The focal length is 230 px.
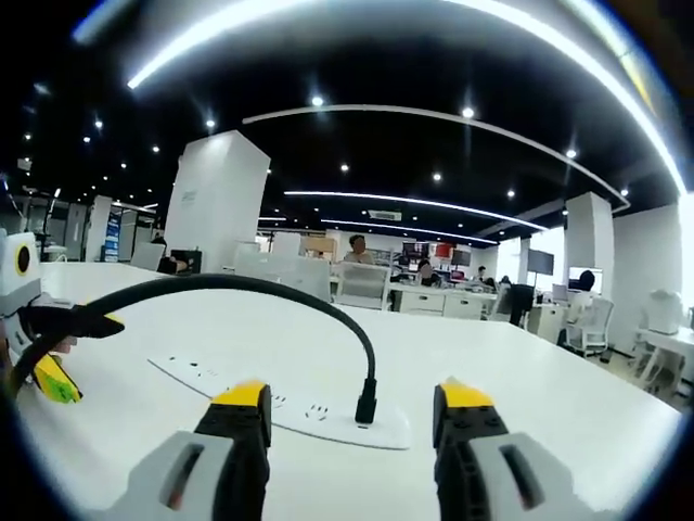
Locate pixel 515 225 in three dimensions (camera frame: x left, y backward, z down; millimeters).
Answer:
(-3970, -4395, -1171)

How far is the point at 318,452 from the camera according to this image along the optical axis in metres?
0.136

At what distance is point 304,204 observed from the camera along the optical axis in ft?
16.035

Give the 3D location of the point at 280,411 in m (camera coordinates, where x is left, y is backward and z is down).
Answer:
(0.065, -0.178, 0.128)

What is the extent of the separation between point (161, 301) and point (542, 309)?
9.611 feet

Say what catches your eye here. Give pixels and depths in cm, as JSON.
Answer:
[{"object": "black USB plug", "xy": [365, 409], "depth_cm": 17.4}, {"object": "white power strip", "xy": [309, 410], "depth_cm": 18.9}]

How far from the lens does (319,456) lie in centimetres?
13.1

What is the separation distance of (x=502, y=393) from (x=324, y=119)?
344.3 cm

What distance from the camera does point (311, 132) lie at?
302.0cm

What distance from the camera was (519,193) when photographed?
3.458 metres

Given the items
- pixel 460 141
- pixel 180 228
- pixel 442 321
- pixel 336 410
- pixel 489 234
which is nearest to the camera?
pixel 336 410

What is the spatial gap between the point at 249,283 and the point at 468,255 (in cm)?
527.4

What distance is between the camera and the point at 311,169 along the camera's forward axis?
13.877ft

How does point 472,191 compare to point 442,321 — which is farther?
point 472,191

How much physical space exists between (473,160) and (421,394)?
12.723 ft

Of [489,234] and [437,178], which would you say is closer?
[437,178]

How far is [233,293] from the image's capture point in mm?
725

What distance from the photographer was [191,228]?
2311 millimetres
